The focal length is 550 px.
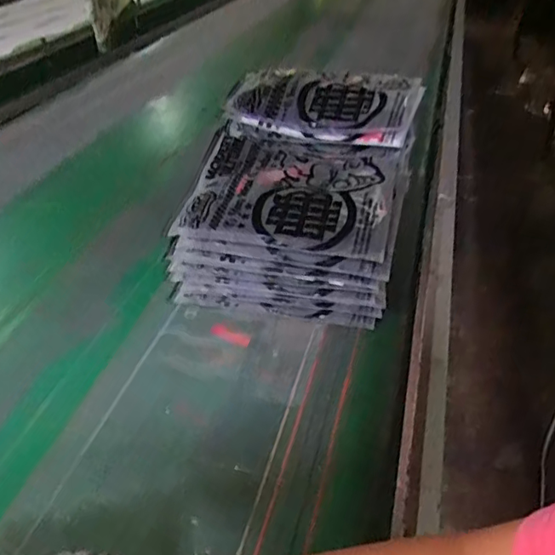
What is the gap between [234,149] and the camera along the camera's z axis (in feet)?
3.018

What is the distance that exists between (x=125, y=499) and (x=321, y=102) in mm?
677

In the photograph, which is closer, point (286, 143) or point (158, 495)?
point (158, 495)

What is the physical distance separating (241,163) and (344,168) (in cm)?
16.8

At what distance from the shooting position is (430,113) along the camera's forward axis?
1.346 m

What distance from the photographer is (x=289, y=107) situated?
93.4 cm

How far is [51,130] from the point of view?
164.0 cm

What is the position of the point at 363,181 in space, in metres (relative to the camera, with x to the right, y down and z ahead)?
(0.131, -0.145, 0.839)

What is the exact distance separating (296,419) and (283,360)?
0.341 ft

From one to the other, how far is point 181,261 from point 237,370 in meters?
0.181

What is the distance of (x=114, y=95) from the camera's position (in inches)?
73.58

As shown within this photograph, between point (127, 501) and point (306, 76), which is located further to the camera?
point (306, 76)

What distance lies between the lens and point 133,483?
0.601 metres

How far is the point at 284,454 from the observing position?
64.5cm

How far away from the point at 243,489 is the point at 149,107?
4.946ft

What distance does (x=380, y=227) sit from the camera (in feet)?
2.540

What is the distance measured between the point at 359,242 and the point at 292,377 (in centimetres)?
20.3

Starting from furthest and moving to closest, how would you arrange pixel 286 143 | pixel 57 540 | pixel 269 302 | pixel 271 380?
pixel 286 143 → pixel 269 302 → pixel 271 380 → pixel 57 540

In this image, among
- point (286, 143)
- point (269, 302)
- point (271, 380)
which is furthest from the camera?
point (286, 143)

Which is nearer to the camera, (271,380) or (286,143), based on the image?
(271,380)

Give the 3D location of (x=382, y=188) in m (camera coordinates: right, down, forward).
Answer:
(0.154, -0.131, 0.814)

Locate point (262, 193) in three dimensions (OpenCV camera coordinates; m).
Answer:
(-0.022, -0.125, 0.824)

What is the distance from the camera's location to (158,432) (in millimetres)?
655
